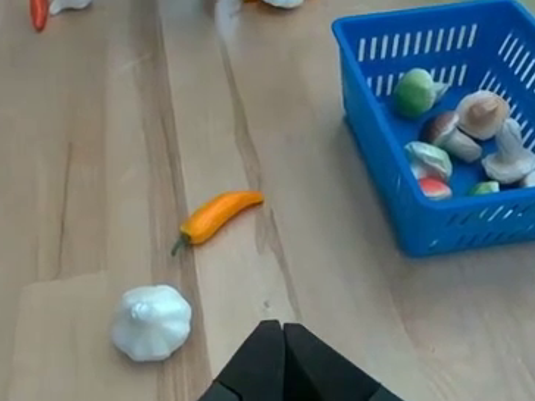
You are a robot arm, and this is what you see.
If the photo is cropped starting at the lower edge, would the orange pepper at (210, 218) be removed before the garlic bulb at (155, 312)?
No.
Relative to the garlic bulb, is steering to the right a move toward or away from it?
Away from.
In a left-to-right mirrored copy of this picture, which half holds the garlic bulb: left or right?
Right.
